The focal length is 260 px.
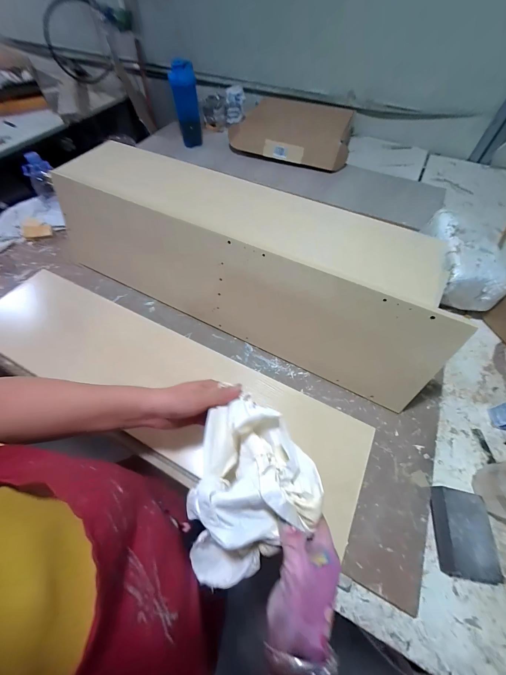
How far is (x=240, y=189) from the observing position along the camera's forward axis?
0.590m

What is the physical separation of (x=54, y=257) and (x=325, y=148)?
0.912 meters

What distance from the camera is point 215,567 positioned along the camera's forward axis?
0.972 feet

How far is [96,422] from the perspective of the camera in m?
0.327

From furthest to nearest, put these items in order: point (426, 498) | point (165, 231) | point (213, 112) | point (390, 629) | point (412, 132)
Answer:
point (213, 112) > point (412, 132) > point (165, 231) > point (426, 498) > point (390, 629)

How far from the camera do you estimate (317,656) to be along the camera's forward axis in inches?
8.36

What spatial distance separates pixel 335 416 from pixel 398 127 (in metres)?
1.201

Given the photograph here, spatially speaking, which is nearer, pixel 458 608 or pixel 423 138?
pixel 458 608

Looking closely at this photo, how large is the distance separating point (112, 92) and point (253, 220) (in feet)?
5.614

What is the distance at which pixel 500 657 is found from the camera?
0.320m

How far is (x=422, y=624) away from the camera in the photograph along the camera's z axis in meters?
0.334

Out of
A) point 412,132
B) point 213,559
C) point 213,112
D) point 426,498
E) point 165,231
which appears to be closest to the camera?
point 213,559

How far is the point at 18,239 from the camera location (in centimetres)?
73.2

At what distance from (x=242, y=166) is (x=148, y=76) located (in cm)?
106.7

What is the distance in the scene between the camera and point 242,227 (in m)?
0.663

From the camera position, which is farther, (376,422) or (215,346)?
(215,346)

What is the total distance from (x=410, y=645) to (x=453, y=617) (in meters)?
0.070

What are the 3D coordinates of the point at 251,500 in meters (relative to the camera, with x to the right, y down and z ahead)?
(-0.001, 0.156, 0.250)

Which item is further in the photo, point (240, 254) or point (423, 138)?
point (423, 138)

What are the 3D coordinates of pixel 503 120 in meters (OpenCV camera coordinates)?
(0.850, -0.736, 0.885)

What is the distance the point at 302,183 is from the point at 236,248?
0.739m

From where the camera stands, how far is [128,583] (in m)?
0.195

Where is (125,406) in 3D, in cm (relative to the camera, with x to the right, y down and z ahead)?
(-16.0, 8.7, 32.8)
